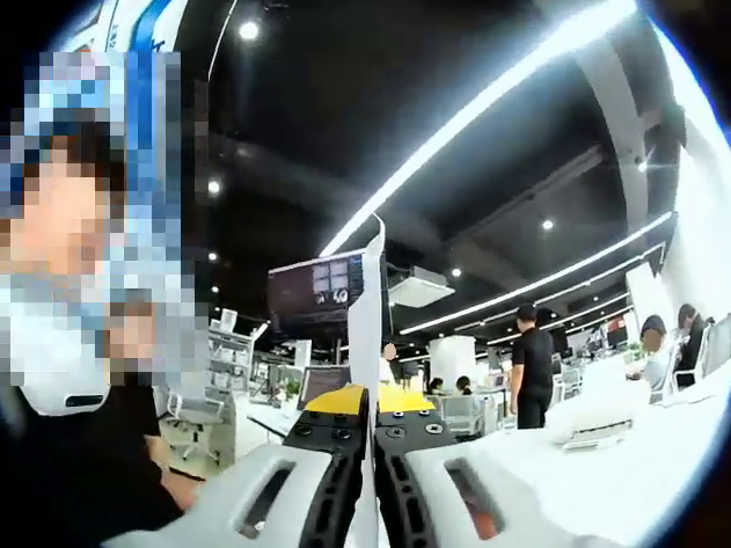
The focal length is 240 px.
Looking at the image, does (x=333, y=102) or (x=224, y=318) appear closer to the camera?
(x=333, y=102)

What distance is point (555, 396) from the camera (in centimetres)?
160.7

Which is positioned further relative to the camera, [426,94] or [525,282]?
[525,282]

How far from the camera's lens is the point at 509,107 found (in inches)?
57.32

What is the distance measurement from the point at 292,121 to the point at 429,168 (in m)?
1.368

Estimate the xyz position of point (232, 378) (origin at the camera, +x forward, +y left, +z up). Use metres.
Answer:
(3.929, 2.591, -2.017)

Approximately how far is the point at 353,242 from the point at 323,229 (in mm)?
456

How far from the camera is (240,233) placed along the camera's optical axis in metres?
3.095

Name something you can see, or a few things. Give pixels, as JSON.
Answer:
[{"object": "person", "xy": [66, 342]}, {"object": "white papers", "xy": [365, 330]}]

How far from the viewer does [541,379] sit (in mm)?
1417

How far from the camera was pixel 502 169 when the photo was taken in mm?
2057

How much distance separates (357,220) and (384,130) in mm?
895

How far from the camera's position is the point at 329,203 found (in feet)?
8.708

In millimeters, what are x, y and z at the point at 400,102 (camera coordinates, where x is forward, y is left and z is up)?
(1615, -278, 1393)

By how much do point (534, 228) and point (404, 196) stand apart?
1880mm

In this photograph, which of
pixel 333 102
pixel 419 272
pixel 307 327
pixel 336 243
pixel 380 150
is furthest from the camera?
pixel 419 272

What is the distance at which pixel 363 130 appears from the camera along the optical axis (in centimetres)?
187.6

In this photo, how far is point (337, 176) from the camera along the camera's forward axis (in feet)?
7.693
